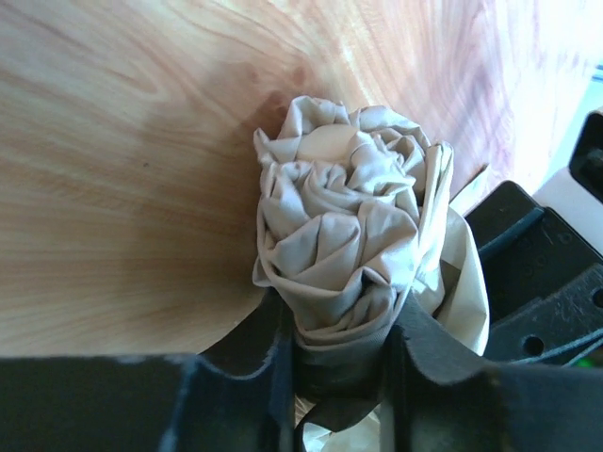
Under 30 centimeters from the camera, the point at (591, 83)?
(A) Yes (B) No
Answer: B
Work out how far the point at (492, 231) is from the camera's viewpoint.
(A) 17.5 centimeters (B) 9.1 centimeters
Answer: A
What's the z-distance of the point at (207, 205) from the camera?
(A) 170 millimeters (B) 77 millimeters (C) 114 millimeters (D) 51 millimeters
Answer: C
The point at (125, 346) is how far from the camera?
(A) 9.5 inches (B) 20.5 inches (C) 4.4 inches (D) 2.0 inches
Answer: C
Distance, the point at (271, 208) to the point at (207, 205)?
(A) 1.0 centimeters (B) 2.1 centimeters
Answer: B
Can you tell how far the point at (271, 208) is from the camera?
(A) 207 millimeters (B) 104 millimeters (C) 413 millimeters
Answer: B
